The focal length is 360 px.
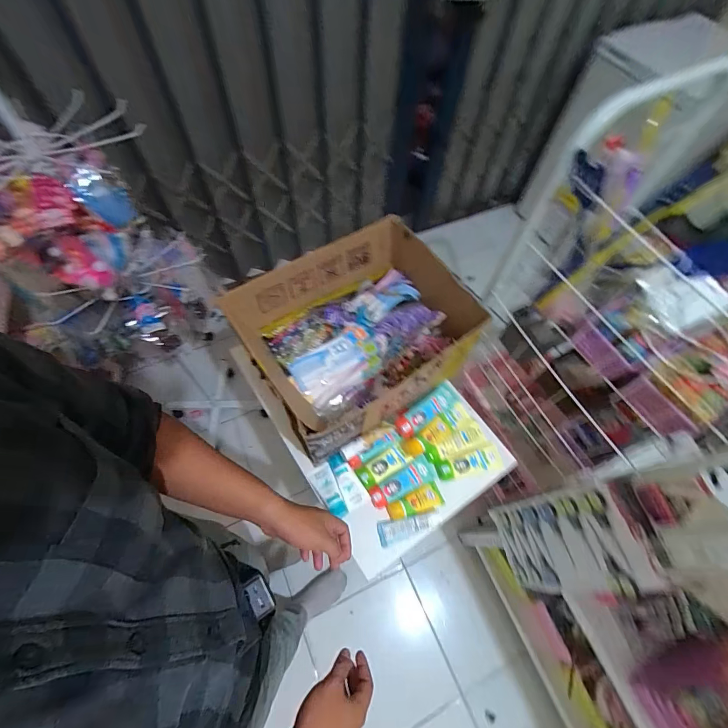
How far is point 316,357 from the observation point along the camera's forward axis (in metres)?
0.768

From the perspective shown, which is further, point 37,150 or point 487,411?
point 487,411

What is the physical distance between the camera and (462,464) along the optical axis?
76.8cm

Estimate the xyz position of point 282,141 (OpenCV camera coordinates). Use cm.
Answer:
(-27.7, -75.2, 122.4)

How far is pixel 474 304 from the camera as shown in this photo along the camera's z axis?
0.701 meters

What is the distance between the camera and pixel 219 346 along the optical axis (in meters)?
1.550

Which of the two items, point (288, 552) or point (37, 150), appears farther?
point (288, 552)

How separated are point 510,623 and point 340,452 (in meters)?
0.979

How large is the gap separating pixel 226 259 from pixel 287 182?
40.9cm

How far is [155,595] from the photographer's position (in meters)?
0.304

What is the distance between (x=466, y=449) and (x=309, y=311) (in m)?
0.456

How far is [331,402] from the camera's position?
0.733 metres

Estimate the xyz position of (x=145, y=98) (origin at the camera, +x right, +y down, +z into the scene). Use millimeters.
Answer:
(-632, -769, 1051)

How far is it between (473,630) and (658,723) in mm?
678

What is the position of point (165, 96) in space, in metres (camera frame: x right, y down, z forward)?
(-0.563, -0.761, 1.031)

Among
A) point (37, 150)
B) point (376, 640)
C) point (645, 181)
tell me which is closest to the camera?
point (37, 150)

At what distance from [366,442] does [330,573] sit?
758mm

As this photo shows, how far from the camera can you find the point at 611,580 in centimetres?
58.9

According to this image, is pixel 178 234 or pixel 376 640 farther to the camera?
pixel 376 640

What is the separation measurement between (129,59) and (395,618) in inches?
75.95

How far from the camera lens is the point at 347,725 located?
46.3 centimetres

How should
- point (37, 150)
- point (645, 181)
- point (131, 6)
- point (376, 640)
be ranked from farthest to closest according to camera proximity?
point (376, 640) → point (131, 6) → point (645, 181) → point (37, 150)

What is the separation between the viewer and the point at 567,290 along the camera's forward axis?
2.290 ft
